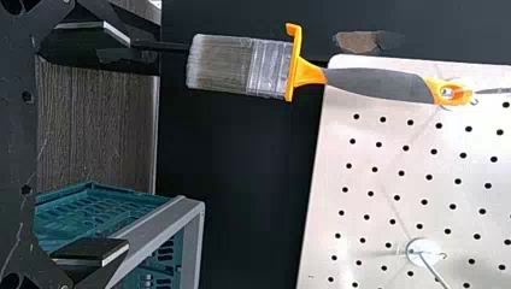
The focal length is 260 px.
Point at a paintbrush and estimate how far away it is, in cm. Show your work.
Pixel: (238, 65)
Edges: (190, 49), (467, 88)
Size in pixels = sqrt((467 - 190)^2 + (88 - 49)^2) = 280 px
Actual size ≈ 26.2 cm
Depth = focal length * actual size / size in pixels = 260 * 26.2 / 280 = 24.3 cm
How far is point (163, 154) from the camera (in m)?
0.418
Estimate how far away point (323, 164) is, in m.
0.324
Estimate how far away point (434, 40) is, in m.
0.303
